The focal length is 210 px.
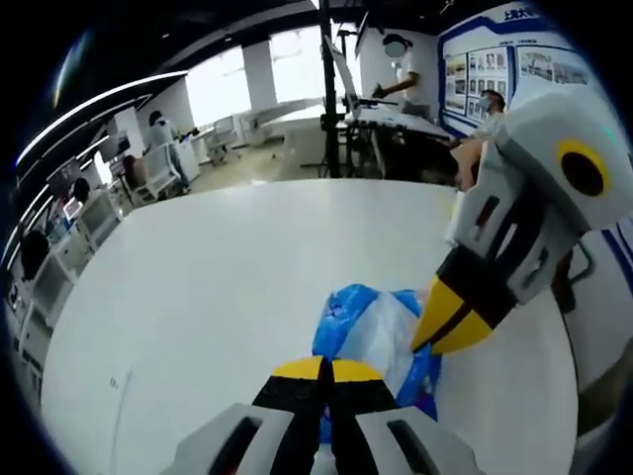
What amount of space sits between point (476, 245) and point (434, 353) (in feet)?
0.223

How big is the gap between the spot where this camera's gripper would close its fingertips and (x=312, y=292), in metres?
0.104

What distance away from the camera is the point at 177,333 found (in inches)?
7.59

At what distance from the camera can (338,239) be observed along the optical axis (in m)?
0.284

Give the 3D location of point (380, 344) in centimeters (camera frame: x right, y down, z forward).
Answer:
(3.2, 5.3, 11.5)

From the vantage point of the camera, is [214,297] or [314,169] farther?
[314,169]

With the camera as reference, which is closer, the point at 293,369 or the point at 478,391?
the point at 293,369

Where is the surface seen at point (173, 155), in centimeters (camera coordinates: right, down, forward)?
(-227.3, -149.3, 219.4)

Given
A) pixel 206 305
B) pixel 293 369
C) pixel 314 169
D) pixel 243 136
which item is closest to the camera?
pixel 293 369

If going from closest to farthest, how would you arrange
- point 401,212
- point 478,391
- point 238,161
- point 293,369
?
point 293,369 → point 478,391 → point 401,212 → point 238,161

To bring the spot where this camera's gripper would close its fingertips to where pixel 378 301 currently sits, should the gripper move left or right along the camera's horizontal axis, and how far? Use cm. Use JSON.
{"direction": "right", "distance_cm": 3.8}

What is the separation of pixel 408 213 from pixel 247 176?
2.647m

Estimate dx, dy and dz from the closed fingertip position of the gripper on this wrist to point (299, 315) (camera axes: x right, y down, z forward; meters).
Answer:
(-0.026, 0.010, 0.083)

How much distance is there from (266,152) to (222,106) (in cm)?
203.7

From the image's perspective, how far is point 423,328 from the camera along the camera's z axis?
104mm

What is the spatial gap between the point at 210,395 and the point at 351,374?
0.161 meters

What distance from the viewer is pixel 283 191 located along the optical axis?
41.1 centimetres

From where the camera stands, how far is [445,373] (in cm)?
14.4

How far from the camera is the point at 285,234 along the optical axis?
0.305 metres

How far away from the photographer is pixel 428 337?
10.3 cm

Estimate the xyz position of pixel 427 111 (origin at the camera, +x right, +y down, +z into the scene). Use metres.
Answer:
(0.924, -1.331, 1.401)

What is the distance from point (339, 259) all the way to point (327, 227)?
70mm

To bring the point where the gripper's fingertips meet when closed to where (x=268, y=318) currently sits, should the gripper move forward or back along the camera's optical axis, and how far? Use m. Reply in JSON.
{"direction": "forward", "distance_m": 0.083}

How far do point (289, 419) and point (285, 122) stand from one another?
1992 millimetres

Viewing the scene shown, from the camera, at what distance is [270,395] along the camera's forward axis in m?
0.064

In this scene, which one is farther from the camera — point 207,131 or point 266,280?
point 207,131

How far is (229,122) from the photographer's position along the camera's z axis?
328.8cm
